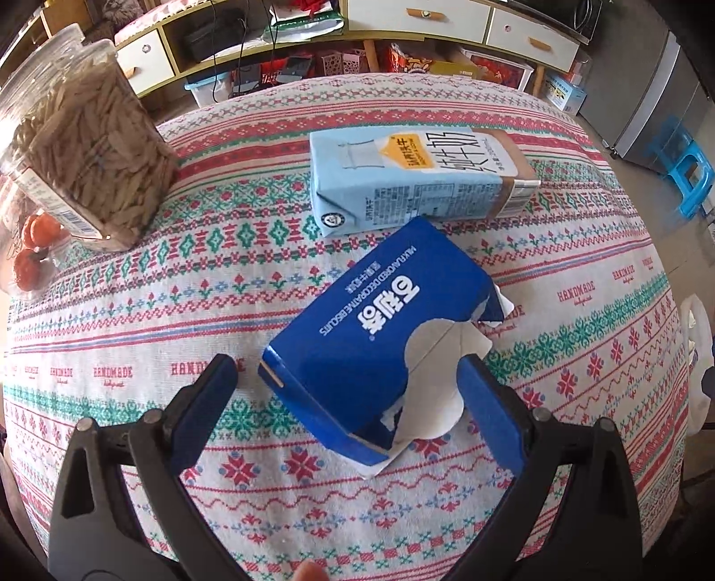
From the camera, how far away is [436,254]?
0.11m

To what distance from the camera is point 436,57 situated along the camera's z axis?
68.7cm

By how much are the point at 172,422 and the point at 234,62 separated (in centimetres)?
96.4

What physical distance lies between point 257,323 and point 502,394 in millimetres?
106

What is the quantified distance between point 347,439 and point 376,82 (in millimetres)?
272

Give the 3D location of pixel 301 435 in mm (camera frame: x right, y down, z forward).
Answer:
(-19, 66, 104)

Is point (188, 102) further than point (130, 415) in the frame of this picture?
Yes

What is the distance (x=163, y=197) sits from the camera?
0.15 meters

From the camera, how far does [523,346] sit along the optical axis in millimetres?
117

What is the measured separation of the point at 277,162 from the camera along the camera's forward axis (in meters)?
0.16

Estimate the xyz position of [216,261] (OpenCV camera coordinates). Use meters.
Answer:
(-0.068, -0.010, 0.133)

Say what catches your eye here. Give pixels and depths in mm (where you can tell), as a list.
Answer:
- torn dark blue biscuit box [376, 344]: 96 mm
- blue stool [688, 179]
- light blue milk carton [416, 179]: 109 mm
- patterned tablecloth [224, 250]: 135 mm

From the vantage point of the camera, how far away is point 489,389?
0.08 metres

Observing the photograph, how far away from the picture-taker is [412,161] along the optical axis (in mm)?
115

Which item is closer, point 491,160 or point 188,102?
point 491,160

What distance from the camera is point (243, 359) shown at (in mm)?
115

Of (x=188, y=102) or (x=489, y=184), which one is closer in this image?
(x=489, y=184)

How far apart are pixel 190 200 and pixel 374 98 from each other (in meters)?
0.17
